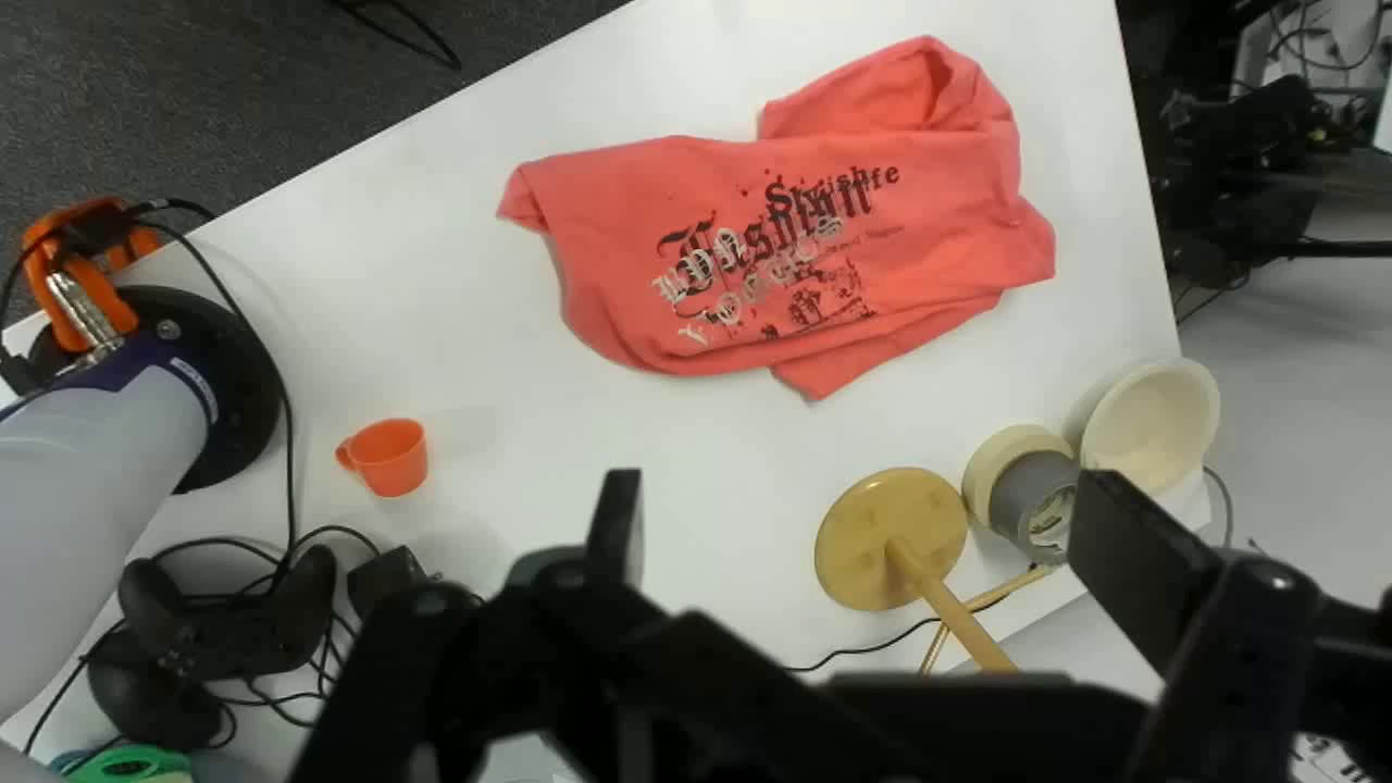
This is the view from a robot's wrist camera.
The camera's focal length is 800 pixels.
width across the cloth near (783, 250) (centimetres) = 24
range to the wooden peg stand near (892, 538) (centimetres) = 80
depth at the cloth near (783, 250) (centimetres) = 66
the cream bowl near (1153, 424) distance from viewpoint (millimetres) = 802
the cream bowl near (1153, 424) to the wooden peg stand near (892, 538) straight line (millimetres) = 287
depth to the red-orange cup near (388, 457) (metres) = 0.63
